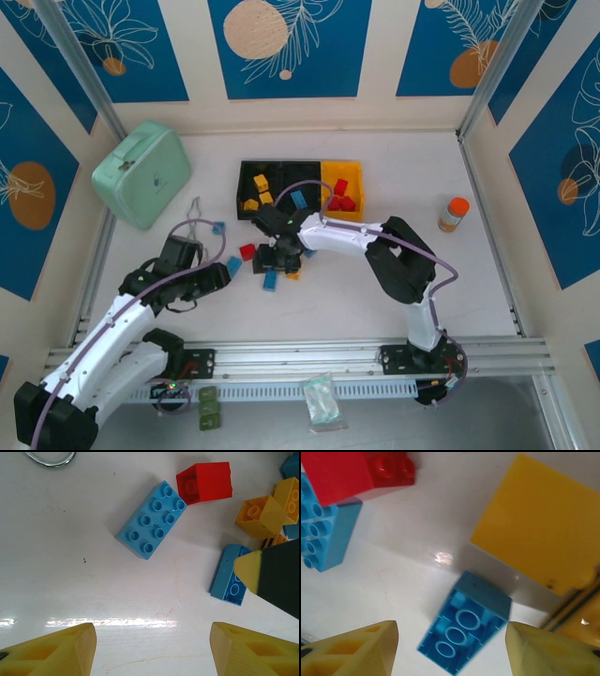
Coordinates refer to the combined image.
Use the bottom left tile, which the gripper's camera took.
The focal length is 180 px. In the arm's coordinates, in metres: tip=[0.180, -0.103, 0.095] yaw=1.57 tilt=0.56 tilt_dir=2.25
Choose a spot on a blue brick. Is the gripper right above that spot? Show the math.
Blue brick: pixel (150, 519)
Spot straight below the gripper: (112, 593)
Error right in the picture ≈ 0.027 m
Error up in the picture ≈ 0.064 m
Picture right, in the arm's axes = (cos(yaw), sin(yaw)) = (cos(1.57), sin(1.57)) = (0.001, 1.000)
Picture up, in the arm's axes = (-sin(yaw), cos(yaw)) = (-1.000, 0.001)
Move = error right × picture right + error up × picture up = 0.027 × (0.001, 1.000) + 0.064 × (-1.000, 0.001) = (-0.064, 0.027) m
Goal = tip + move = (0.180, -0.103) + (-0.064, 0.027) = (0.116, -0.076) m
Length of the move = √((-0.064)² + 0.027²) = 0.069 m
Lined up (within 0.02 m)? 0.069 ≥ 0.02, so no
